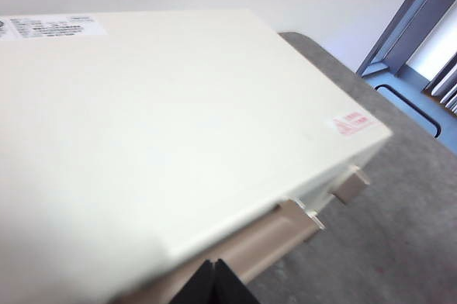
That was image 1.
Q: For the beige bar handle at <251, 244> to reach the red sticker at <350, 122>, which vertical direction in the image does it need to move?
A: up
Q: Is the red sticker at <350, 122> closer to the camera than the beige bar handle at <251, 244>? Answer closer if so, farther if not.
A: farther
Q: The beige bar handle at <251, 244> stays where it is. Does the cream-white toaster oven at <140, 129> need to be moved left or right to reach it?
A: right
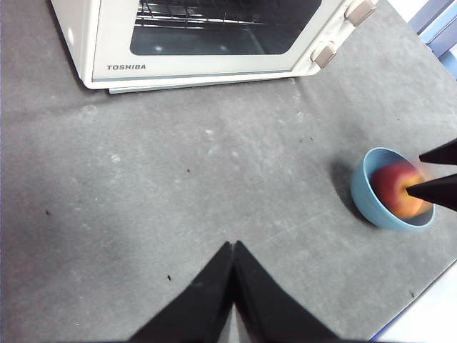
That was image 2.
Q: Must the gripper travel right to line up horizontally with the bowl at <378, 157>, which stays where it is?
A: yes
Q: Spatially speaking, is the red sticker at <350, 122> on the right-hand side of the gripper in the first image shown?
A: yes
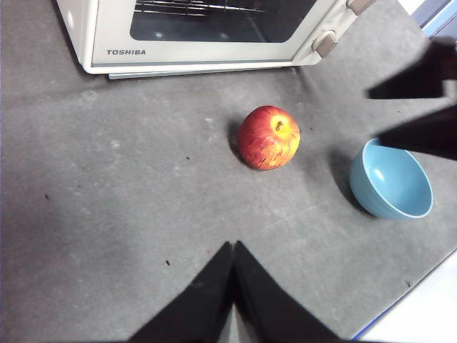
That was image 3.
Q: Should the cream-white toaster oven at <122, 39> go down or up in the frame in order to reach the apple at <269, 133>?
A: down
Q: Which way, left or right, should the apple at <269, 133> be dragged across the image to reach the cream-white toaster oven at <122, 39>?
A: left
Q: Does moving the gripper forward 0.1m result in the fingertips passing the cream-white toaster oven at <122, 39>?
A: no
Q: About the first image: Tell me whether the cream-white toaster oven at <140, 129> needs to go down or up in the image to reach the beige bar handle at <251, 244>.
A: down
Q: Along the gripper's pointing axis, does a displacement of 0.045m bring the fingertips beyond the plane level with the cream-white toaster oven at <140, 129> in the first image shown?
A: no
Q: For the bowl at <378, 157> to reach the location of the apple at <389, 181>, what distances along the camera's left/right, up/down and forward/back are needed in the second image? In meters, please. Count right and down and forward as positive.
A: [+0.006, +0.035, -0.021]
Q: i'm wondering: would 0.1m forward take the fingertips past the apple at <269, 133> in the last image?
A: no
